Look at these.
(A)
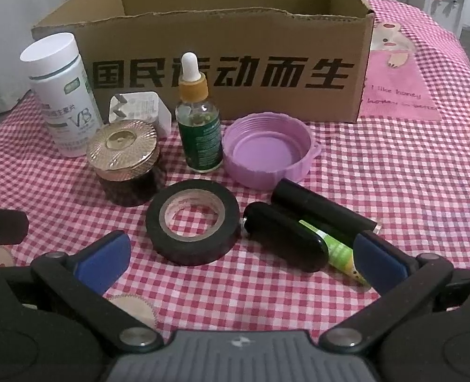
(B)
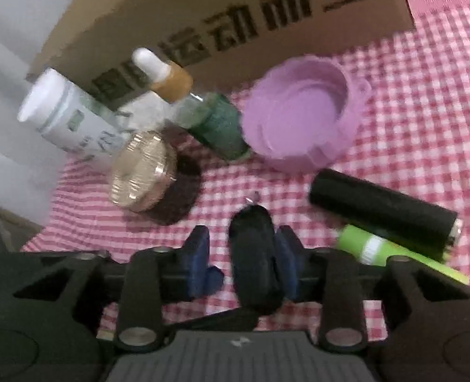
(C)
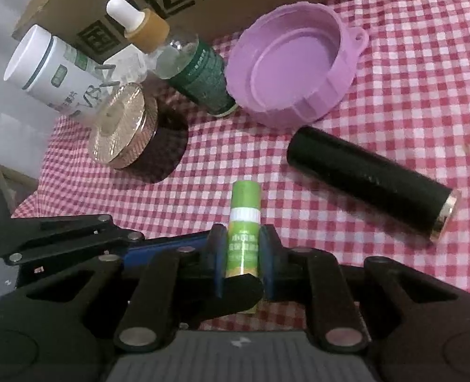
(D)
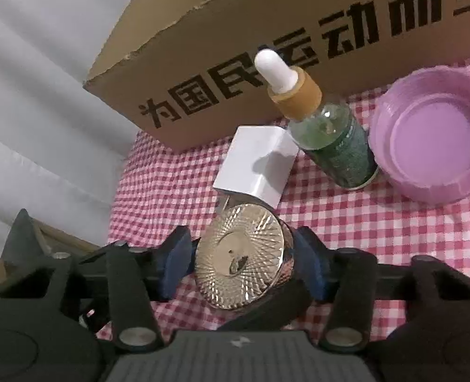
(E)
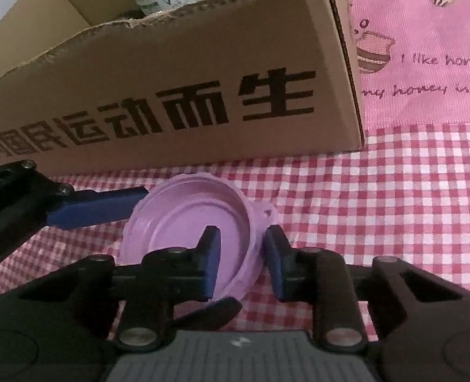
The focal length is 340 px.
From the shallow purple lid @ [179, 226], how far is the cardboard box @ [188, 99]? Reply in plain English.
I get 6.1 cm.
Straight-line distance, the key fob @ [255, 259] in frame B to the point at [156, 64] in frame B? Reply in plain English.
Approximately 11.3 cm.
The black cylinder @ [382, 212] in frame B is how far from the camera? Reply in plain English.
14.9 cm from the camera.
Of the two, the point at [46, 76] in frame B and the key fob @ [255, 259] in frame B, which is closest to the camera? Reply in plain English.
Going with the key fob @ [255, 259] in frame B.
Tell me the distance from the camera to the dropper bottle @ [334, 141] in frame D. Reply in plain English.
Around 15.8 cm.
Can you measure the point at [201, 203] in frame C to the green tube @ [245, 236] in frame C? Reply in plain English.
Somewhere around 6.9 cm.
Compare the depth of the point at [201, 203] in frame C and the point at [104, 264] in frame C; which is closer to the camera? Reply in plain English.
That would be the point at [104, 264] in frame C.
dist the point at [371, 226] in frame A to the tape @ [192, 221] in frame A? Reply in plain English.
I'd say 12.5 cm.
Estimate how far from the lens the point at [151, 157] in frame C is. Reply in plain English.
I'd estimate 21.4 cm.
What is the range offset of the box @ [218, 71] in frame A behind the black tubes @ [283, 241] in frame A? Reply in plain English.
Around 6.6 cm deeper.
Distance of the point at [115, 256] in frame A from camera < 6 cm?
no
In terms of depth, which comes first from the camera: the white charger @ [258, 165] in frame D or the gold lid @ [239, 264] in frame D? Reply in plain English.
The gold lid is closer.
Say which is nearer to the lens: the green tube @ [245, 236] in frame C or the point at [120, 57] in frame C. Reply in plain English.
The green tube @ [245, 236] in frame C sits closer.
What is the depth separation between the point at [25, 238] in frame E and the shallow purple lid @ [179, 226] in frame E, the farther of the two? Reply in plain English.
Approximately 3.3 cm.
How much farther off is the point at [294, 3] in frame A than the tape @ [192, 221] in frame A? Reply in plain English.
Estimated 16.5 cm.
